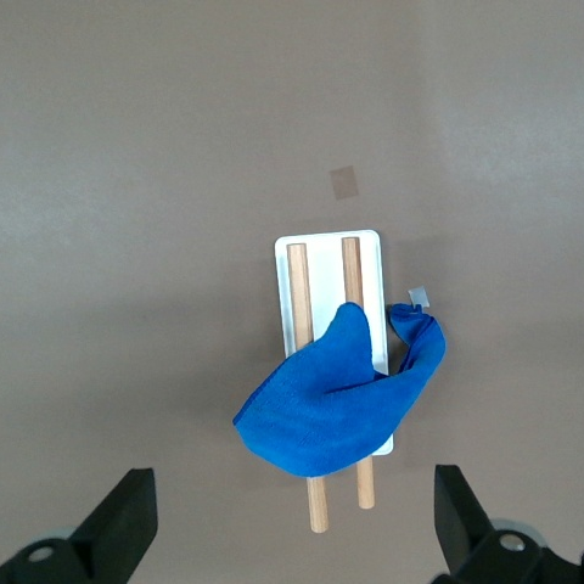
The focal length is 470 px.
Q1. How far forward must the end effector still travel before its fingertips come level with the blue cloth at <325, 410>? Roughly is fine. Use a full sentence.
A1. Ignoring sideways offset, the blue cloth at <325, 410> is ahead of the fingertips along the approach axis by 18 centimetres.

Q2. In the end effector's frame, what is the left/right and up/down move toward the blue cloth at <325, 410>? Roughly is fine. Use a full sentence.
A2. The sideways and vertical offset from the gripper's axis to the blue cloth at <325, 410> is 1 centimetre to the right and 4 centimetres down.

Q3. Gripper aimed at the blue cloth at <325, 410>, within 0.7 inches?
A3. No.

